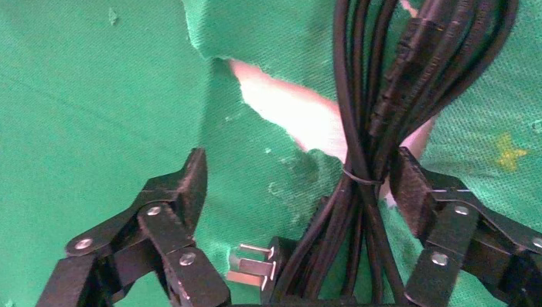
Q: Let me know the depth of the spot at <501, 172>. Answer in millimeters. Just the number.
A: 142
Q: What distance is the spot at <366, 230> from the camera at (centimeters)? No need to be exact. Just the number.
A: 16
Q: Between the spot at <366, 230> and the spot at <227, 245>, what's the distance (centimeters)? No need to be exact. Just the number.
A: 9
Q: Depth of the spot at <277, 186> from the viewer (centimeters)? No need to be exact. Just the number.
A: 18
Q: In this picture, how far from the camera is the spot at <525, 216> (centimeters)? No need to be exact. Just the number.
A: 14
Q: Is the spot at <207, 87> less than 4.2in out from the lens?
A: No.
